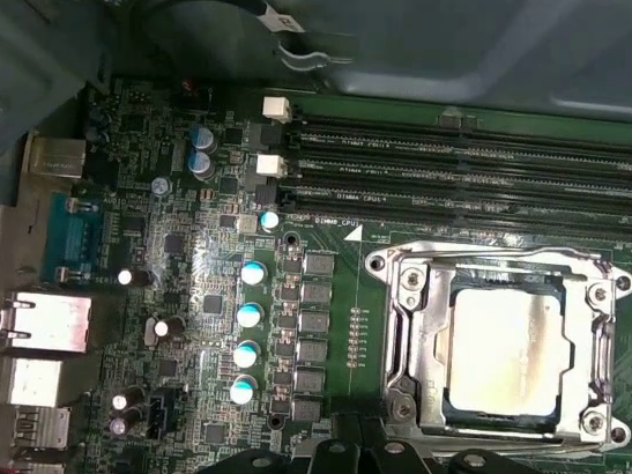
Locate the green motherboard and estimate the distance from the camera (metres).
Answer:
(191, 303), 0.171 metres

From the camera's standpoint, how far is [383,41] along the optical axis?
148 millimetres

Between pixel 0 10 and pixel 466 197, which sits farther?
pixel 466 197

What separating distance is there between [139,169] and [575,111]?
17.0 centimetres

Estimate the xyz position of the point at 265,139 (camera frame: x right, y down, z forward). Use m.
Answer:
(-0.017, -0.034, 0.158)

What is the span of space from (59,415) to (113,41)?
121 mm

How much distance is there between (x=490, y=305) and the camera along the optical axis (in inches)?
6.45

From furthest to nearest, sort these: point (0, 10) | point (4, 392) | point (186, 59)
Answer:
point (186, 59) > point (4, 392) > point (0, 10)

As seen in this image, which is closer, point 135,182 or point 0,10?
point 0,10

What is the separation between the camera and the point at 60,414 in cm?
15.2

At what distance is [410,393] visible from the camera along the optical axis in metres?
0.165

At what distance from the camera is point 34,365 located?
14.1cm

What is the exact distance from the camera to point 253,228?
0.171 m

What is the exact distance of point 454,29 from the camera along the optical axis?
13.6 cm

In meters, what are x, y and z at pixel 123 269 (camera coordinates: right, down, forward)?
(-0.067, 0.011, 0.160)

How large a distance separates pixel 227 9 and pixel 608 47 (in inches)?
4.41

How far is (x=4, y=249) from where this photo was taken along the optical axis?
0.140 metres

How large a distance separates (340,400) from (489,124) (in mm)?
120
